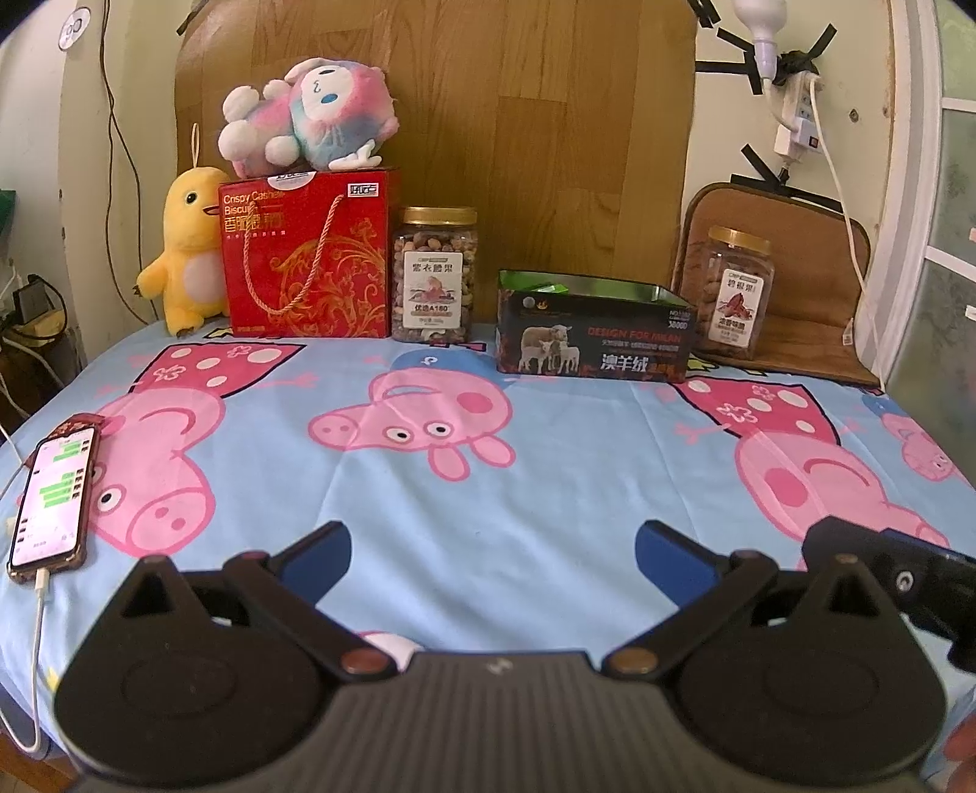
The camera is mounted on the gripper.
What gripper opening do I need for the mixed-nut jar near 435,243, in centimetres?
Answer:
I'd say 9 cm.
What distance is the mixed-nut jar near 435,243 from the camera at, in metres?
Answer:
Estimated at 0.46 m.
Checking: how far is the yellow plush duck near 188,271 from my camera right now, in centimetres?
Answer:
I'd say 45 cm.
